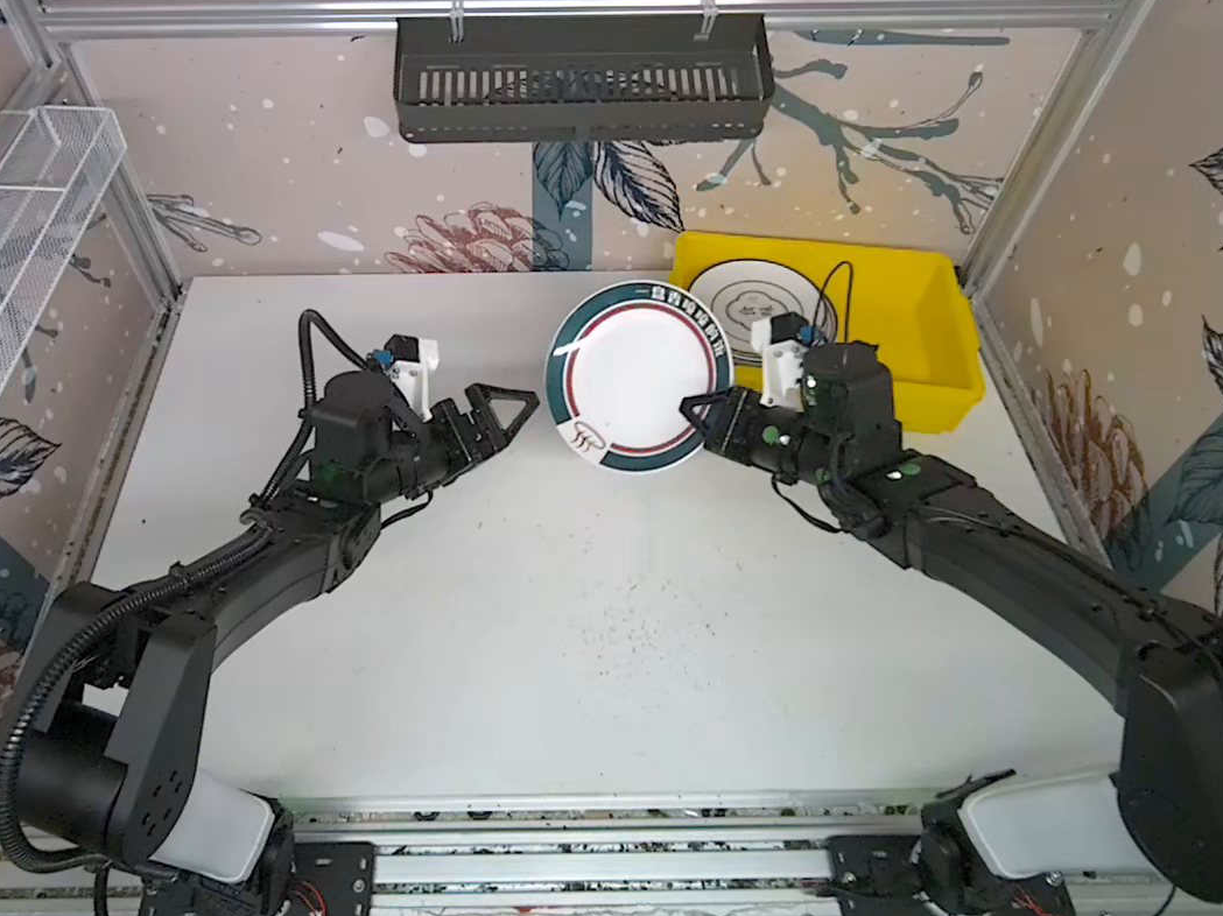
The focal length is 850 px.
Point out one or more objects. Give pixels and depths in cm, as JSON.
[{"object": "black hanging wire basket", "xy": [487, 82], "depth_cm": 110.4}, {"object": "aluminium rail frame", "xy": [682, 874], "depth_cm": 76.4}]
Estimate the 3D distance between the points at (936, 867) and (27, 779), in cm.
65.5
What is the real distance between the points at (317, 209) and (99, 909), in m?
0.830
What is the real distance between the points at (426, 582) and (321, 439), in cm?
31.3
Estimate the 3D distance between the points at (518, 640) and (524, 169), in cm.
62.3
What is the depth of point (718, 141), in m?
1.145
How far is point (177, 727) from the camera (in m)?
0.458
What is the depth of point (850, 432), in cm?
66.4
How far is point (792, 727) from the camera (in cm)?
84.5
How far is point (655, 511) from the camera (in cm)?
99.7
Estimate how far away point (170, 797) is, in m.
0.467
